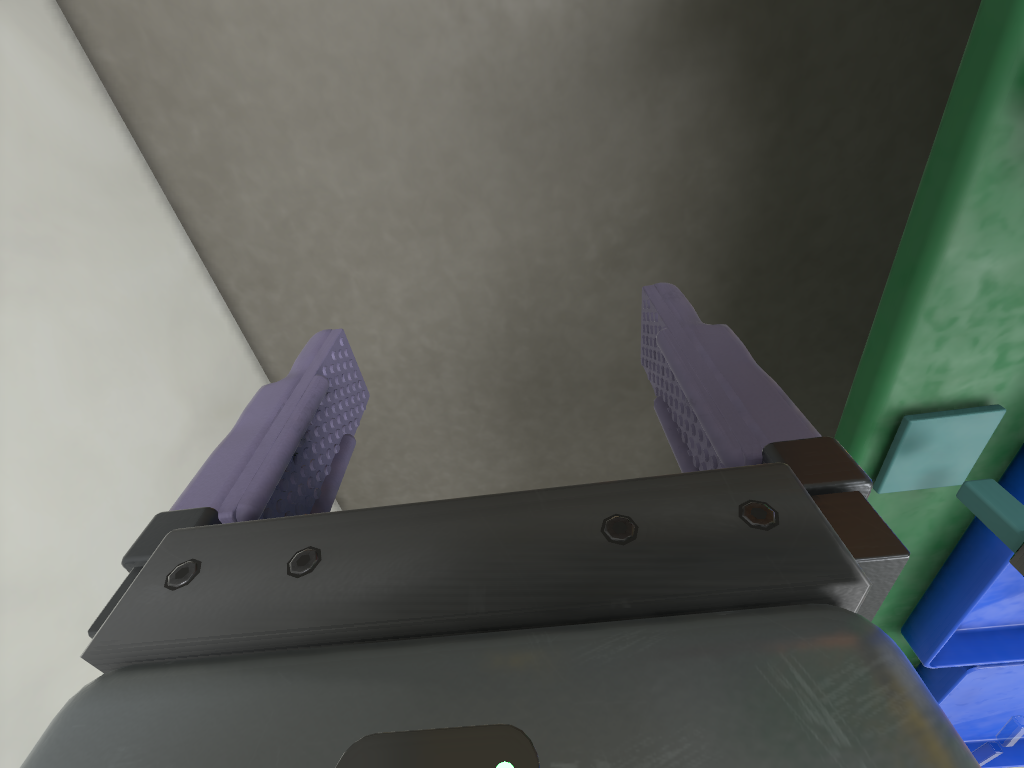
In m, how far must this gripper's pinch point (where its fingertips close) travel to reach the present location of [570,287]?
1.078

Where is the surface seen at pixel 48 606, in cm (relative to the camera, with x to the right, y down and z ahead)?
(-71.4, 34.3, 70.8)

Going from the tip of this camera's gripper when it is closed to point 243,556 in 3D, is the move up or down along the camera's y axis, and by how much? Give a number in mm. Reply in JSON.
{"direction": "down", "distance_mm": 38}

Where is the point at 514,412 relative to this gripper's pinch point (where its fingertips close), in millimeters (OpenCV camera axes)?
(13, 102, 1277)

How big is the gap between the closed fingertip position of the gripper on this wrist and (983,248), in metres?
0.505

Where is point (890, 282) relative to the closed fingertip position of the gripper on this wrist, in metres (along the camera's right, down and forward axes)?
(0.386, -0.089, 0.309)

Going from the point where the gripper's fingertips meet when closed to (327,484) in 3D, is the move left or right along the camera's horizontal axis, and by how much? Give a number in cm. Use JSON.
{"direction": "left", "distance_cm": 4.4}

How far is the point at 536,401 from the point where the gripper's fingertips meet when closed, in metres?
1.257

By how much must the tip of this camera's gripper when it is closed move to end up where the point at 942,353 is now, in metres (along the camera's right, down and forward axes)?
(0.446, -0.018, 0.318)

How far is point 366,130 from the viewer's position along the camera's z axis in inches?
38.56

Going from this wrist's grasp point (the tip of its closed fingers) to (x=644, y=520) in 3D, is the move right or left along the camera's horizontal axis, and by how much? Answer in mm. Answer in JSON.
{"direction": "right", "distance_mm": 23}

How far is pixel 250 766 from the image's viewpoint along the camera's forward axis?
0.044m

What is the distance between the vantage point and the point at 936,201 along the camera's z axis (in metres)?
0.399

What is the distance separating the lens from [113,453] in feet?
2.771

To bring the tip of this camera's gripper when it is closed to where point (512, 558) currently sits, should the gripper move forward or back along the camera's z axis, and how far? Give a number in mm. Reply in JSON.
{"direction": "back", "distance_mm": 94}

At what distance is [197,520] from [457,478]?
1.546m

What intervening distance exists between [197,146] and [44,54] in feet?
0.798

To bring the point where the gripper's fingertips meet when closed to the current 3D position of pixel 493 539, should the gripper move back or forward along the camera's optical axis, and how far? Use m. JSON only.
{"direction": "back", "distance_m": 0.091}

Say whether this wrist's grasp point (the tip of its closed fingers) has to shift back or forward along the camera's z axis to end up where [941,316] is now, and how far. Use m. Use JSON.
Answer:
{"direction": "forward", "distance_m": 0.293}

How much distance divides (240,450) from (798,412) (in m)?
0.115
